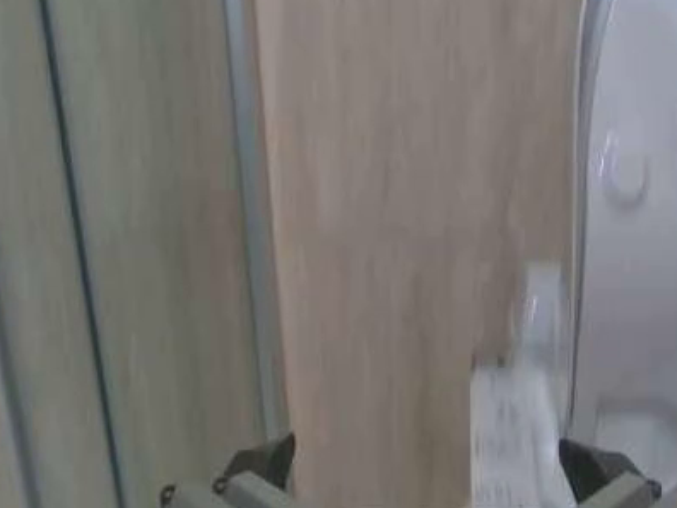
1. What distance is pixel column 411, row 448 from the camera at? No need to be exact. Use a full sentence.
In camera coordinates, pixel column 411, row 448 has a depth of 89 cm.
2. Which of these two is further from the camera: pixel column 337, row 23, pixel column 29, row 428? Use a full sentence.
Out of pixel column 337, row 23 and pixel column 29, row 428, the one further from the camera is pixel column 337, row 23.
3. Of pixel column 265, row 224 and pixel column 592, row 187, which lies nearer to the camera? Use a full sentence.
Between pixel column 265, row 224 and pixel column 592, row 187, the one more in the foreground is pixel column 592, row 187.
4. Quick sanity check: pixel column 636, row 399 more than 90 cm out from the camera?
No
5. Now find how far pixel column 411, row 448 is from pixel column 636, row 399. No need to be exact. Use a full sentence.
The segment joining pixel column 636, row 399 and pixel column 411, row 448 has a length of 47 cm.
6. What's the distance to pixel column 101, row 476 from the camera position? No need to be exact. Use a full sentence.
Measured from the camera, pixel column 101, row 476 is 56 cm away.
